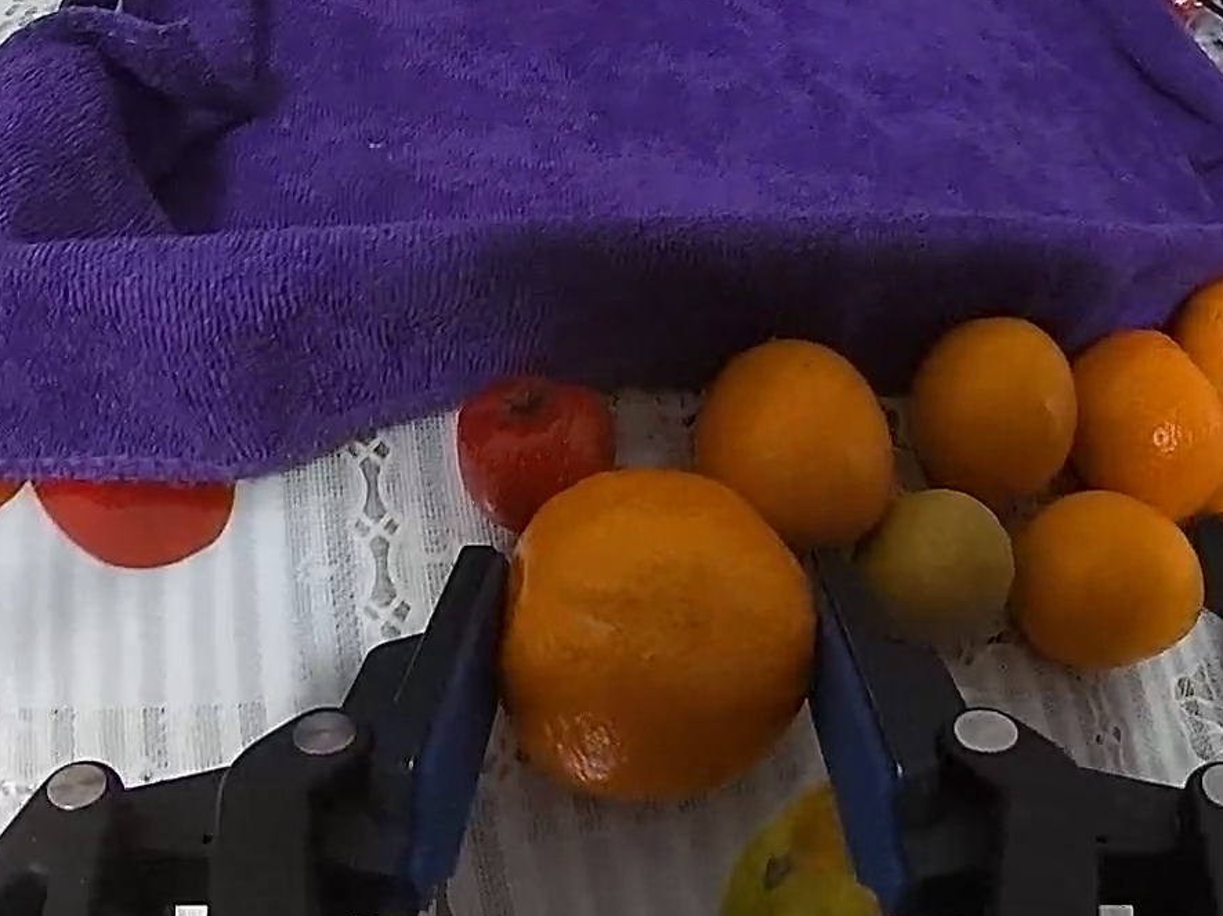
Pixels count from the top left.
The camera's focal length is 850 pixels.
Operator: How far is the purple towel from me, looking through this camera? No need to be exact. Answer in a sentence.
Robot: Seen from the camera, the purple towel lies at a depth of 7 inches.
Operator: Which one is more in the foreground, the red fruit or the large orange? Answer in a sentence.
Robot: In the depth comparison of the red fruit and the large orange, the closer one is the large orange.
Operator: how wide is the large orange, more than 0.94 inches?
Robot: Yes.
